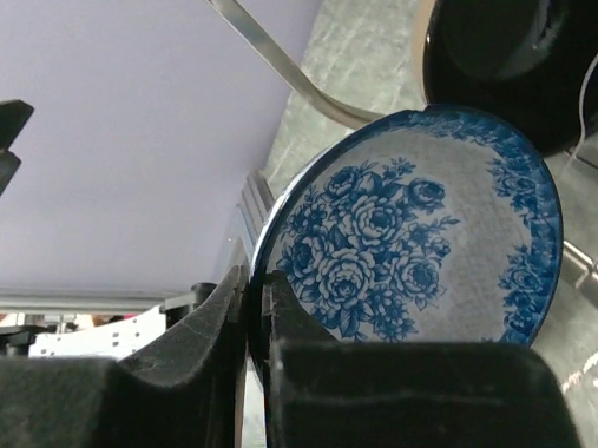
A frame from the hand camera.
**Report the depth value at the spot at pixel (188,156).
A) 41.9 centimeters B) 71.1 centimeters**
B

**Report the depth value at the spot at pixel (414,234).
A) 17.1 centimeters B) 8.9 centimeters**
A

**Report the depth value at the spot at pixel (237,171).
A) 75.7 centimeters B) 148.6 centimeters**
A

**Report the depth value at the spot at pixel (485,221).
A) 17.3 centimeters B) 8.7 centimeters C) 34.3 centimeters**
A

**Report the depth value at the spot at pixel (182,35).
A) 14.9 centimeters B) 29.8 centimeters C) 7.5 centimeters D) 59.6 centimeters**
D

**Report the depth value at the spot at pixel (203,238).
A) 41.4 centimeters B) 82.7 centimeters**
B

